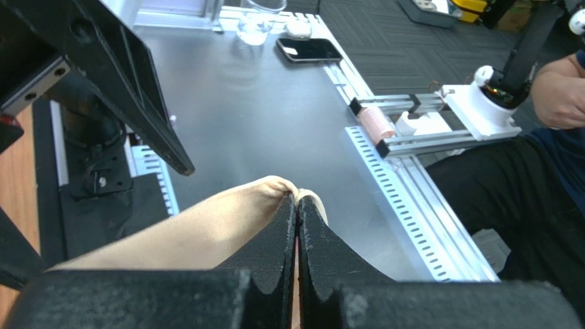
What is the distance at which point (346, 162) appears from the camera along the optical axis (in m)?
0.675

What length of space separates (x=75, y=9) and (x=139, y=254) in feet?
0.317

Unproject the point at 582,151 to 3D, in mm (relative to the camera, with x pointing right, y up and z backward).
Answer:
(617, 28, -803)

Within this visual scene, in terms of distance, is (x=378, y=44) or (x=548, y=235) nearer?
(x=548, y=235)

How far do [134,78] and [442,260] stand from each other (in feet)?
1.861

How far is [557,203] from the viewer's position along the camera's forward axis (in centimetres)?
83.2

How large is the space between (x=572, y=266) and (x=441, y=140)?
397 millimetres

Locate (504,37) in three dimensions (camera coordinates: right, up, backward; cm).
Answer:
(217.9, 130.5, -387.5)

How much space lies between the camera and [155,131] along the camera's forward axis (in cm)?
18.0

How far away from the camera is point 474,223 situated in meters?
0.825

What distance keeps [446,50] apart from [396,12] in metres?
0.548

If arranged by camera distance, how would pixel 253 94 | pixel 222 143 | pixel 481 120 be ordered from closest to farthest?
pixel 222 143 → pixel 253 94 → pixel 481 120

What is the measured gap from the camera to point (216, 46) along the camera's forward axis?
0.745 metres

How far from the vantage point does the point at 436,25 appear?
342.2 centimetres

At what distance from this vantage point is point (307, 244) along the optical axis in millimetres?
96

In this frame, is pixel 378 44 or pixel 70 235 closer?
pixel 70 235

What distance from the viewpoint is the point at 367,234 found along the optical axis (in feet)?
1.948

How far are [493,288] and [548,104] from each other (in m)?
0.808

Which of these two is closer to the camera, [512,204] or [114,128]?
[114,128]

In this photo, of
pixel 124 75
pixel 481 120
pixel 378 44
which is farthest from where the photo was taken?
pixel 378 44

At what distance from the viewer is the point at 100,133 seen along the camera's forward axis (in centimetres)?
49.5

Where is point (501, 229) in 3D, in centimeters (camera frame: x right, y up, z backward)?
(49.7, -15.5, -90.6)

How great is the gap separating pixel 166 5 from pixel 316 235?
2.553ft
